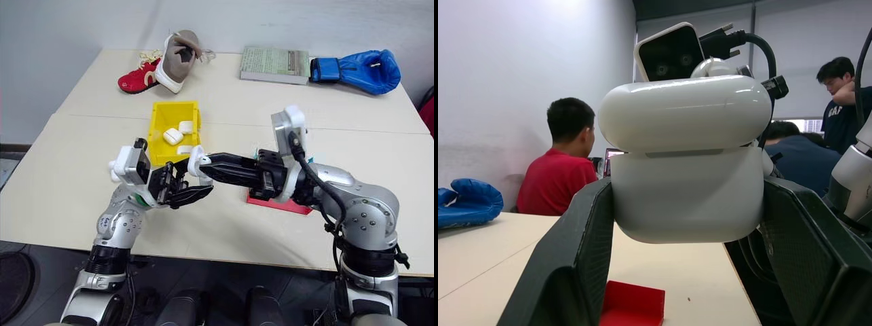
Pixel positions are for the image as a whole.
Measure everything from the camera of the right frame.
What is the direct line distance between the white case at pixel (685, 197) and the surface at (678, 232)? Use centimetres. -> 1.2 cm.
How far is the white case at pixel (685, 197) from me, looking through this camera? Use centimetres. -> 8.7 cm.
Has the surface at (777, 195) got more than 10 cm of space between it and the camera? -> No.
